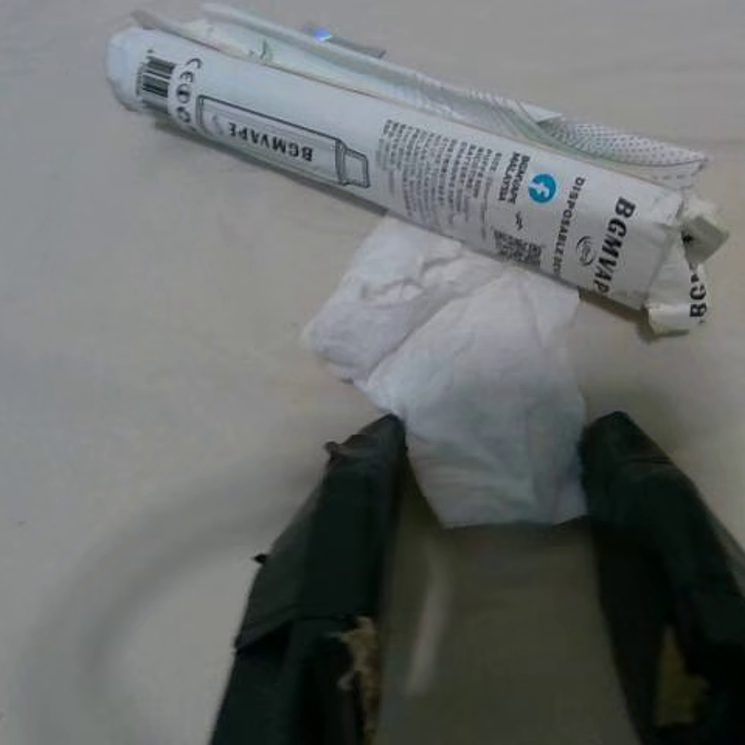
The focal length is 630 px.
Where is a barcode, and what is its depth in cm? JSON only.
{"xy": [516, 249], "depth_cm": 11.3}
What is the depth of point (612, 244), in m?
0.10
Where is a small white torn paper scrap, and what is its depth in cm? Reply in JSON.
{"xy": [444, 332], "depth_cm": 11.1}
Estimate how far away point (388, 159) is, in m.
0.12
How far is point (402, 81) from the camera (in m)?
0.13
